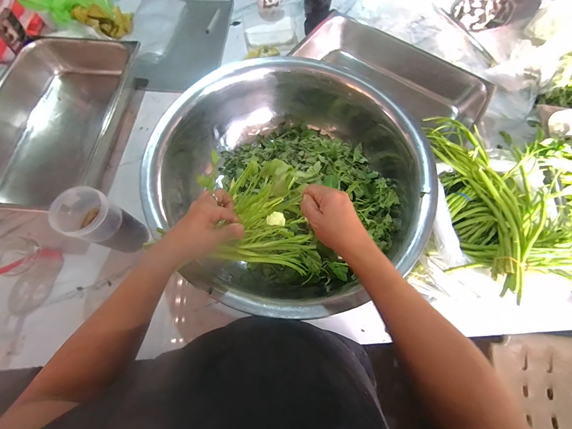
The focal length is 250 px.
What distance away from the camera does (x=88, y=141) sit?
72.4cm

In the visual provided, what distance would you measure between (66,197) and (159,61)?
1.983ft

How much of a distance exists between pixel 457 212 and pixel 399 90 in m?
0.490

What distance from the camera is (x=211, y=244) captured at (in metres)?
0.370

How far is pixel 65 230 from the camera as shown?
1.439 feet

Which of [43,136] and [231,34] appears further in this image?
[231,34]

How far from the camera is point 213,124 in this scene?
24.64 inches

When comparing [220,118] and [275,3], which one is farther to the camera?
[275,3]

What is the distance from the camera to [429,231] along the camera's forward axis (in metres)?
0.449

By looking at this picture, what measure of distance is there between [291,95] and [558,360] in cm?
113.3

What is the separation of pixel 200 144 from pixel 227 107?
0.110 meters

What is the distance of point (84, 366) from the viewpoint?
0.968 feet

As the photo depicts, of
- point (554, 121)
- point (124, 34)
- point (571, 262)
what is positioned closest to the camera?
point (571, 262)

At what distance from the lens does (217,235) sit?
0.372m

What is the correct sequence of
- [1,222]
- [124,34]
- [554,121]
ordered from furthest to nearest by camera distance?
1. [124,34]
2. [554,121]
3. [1,222]

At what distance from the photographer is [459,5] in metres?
0.949

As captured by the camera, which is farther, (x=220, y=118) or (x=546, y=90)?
(x=546, y=90)

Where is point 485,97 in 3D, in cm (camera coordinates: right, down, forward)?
(52.3, -30.8, 66.2)

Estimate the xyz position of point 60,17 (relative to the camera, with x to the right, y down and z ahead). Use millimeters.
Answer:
(-739, -648, 830)

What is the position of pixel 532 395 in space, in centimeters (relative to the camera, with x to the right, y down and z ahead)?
(74.1, 54.3, 76.3)

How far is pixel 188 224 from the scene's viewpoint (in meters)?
0.354

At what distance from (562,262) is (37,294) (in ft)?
3.508

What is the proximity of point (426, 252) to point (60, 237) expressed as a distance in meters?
0.808
